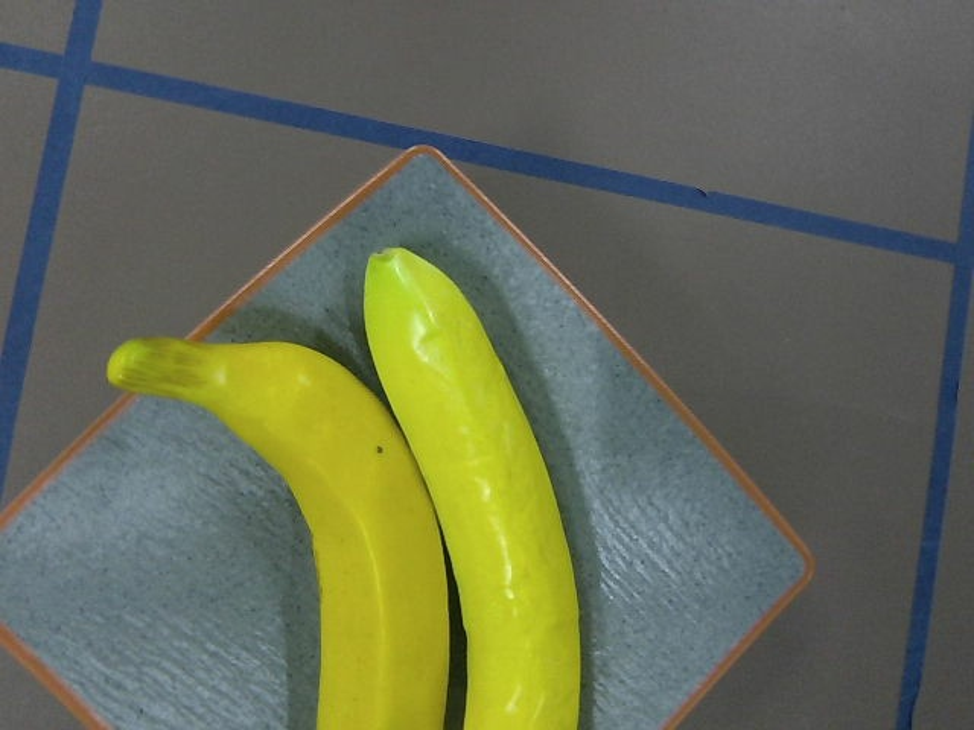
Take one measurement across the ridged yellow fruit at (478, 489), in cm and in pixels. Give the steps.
Physical size ≈ 3.9 cm
Endpoints: (434, 500), (547, 472)
Apparent size = √((547 - 434)² + (500 - 472)²) = 116 px
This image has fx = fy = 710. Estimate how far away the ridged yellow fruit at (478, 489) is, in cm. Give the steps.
Distance from the camera = focal length × physical size / apparent size = 710 × 3.9 / 116 = 23.9 cm
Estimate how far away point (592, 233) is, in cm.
31.5
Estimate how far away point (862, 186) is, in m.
0.333
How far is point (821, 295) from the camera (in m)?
0.329
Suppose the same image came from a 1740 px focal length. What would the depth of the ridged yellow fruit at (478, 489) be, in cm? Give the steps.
Distance from the camera = focal length × physical size / apparent size = 1740 × 3.9 / 116 = 58.5 cm
